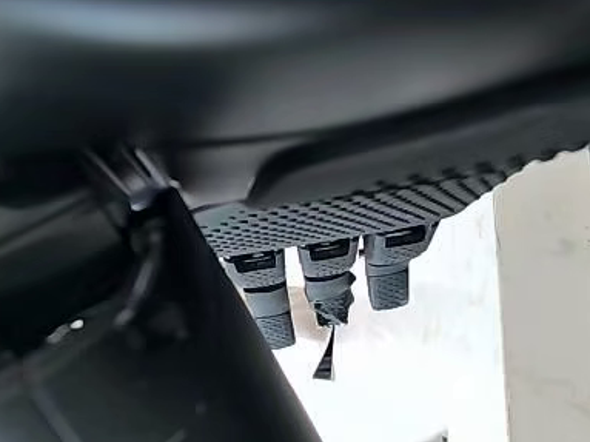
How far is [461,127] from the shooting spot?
0.066 m

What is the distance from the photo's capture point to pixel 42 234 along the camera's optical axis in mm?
55

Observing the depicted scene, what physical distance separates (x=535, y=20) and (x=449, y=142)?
16 mm

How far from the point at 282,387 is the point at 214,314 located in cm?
1.7

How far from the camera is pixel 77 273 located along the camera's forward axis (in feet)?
0.186

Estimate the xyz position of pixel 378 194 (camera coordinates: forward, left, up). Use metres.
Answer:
(0.087, -0.015, 0.004)

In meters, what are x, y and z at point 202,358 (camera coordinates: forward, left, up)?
(0.060, 0.012, -0.018)

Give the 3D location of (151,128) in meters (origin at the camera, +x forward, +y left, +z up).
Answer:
(0.058, 0.018, 0.011)

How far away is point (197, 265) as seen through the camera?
6.3 centimetres

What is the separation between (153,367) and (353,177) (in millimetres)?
40

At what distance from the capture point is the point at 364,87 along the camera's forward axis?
59 mm

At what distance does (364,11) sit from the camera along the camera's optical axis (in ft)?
0.171

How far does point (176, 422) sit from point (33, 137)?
3.8 centimetres

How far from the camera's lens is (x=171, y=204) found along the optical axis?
2.54 inches

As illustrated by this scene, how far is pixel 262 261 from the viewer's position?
0.488 feet

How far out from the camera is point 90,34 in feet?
0.158
